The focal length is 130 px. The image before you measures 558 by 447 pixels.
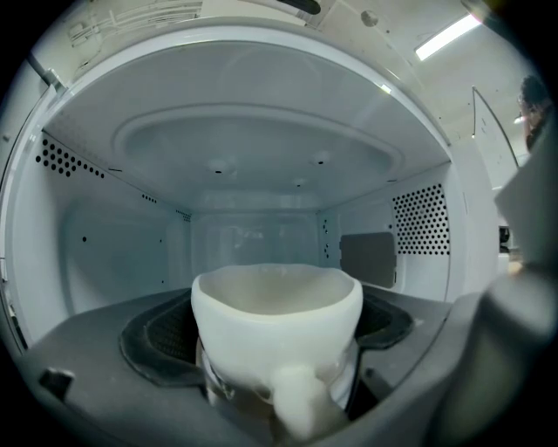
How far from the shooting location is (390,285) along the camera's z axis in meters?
0.123

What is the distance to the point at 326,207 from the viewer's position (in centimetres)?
24.6

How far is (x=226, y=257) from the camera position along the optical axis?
0.839ft

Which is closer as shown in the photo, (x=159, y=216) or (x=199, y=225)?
(x=159, y=216)

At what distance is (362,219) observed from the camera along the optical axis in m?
0.175

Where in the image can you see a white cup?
[277,324]

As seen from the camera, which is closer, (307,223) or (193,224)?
(193,224)

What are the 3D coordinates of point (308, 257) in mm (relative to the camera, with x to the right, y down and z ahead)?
(67, 76, 288)

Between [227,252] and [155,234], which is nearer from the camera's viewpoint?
[155,234]

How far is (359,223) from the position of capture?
0.181 meters

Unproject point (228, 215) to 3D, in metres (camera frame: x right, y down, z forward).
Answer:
(-0.099, -0.016, 0.254)

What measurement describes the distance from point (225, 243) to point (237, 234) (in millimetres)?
31

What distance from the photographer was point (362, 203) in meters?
0.173

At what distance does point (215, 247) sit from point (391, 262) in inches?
11.48

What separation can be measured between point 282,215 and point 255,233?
0.070 m

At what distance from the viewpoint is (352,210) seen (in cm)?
19.4

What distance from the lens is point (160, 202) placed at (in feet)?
0.476

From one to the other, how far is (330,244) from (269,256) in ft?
0.420
